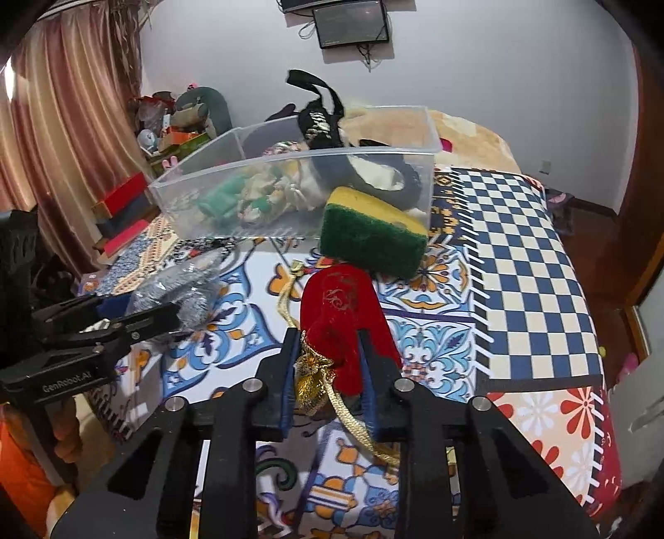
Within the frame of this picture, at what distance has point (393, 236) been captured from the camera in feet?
0.46

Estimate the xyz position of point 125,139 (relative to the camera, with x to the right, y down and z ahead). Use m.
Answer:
(-1.413, -0.969, 1.221)

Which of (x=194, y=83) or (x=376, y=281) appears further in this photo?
(x=194, y=83)

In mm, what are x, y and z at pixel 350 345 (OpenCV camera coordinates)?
(11, 29, 104)

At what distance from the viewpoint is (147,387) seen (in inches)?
5.30

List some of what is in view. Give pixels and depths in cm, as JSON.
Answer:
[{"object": "sponge", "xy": [374, 236], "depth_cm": 14.4}, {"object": "red velvet pouch", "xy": [340, 315], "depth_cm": 11.1}]

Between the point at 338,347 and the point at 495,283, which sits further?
the point at 495,283

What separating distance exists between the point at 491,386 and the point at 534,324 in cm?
5.2

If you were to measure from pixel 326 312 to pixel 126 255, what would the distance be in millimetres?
335

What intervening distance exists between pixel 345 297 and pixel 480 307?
0.278 ft

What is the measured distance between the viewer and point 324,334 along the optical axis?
105 mm

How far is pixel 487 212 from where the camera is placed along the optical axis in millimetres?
189

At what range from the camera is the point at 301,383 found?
10.3cm

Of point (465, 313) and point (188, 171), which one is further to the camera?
point (188, 171)

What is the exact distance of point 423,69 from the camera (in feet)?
3.35

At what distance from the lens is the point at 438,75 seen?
3.344 ft

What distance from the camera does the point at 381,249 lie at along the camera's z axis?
14.8 centimetres

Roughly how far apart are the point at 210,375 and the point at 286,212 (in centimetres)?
12.8
